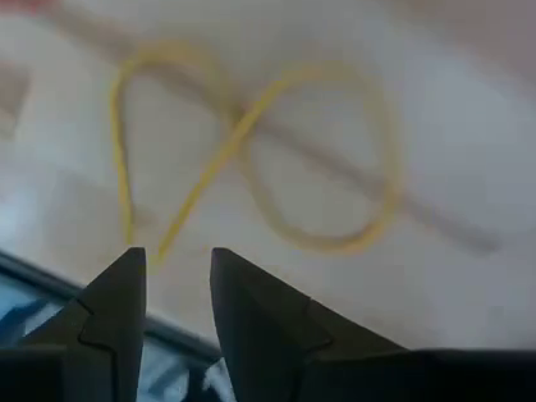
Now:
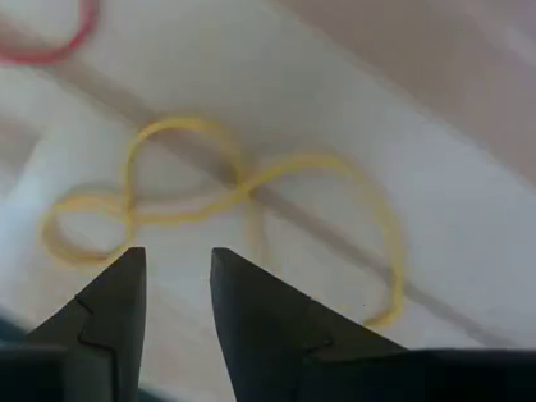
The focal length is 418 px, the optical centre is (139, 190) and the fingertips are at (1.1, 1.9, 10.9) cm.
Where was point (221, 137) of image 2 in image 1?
[206, 62]
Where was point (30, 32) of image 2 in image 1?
out of view
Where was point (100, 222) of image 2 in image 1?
[94, 163]
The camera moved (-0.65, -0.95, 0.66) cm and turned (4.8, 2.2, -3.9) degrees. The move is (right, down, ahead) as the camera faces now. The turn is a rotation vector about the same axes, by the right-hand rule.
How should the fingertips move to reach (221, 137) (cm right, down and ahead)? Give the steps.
In image 1: (206, 62)
Lens distortion: small
Corrected for the turn = (206, 62) rotated by (-4.8, -2.2, 3.9) degrees = (196, 104)
Parallax in y = 104 - 137 = -33 px
Pixels from centre = 104 - 190 = -86 px
Depth = (focal length * move down - pixels from centre * move ahead) / parallax = (418 * (-0.95) - (-86) * 0.66) / (-33) = (-397.1 - (-56.76)) / (-33) = -340.34 / (-33) = 10.3 cm
Right of the camera = (x - centre x) * depth / focal length = (221 - 139) * 10.3 / 418 = 2.0 cm
Down from the camera = (y - centre y) * depth / focal length = (137 - 190) * 10.3 / 418 = -1.3 cm
From the fingertips = (right, down, depth) - fingertips = (2.0, -1.3, 10.3) - (1.1, 1.9, 10.9) = (0.9, -3.2, -0.6) cm
Between the fingers? no
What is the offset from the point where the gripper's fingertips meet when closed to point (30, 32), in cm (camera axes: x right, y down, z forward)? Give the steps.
In image 1: out of view, so can't triangulate
Estimated depth ≈ 10.1 cm
Right of the camera = (x - centre x) * depth / focal length = (30 - 139) * 10.1 / 418 = -2.6 cm
Down from the camera = (y - centre y) * depth / focal length = (32 - 190) * 10.1 / 418 = -3.8 cm
From the fingertips = (right, down, depth) - fingertips = (-2.6, -3.8, 10.1) - (1.1, 1.9, 10.9) = (-3.7, -5.7, -0.8) cm
Between the fingers? no
